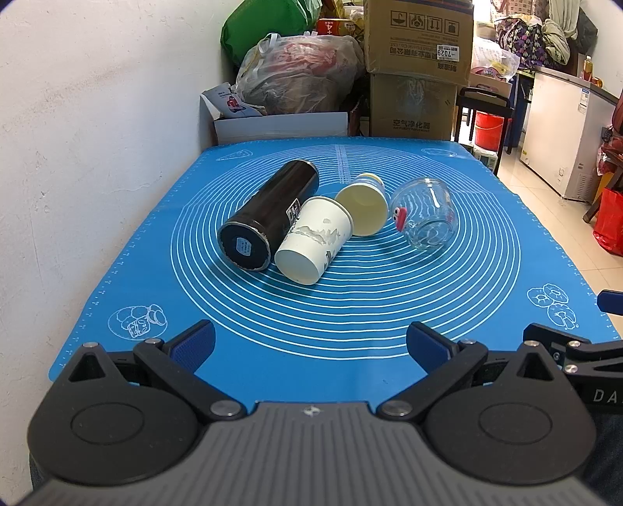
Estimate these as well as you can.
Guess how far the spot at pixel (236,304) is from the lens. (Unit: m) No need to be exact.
roughly 0.29 m
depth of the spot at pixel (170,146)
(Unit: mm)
roughly 539 mm
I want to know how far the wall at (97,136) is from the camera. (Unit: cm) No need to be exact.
roughly 32 cm
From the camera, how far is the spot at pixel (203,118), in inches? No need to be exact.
roughly 27 in
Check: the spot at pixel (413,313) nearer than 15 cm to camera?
no
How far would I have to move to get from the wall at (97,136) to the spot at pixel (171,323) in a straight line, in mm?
roughly 307 mm
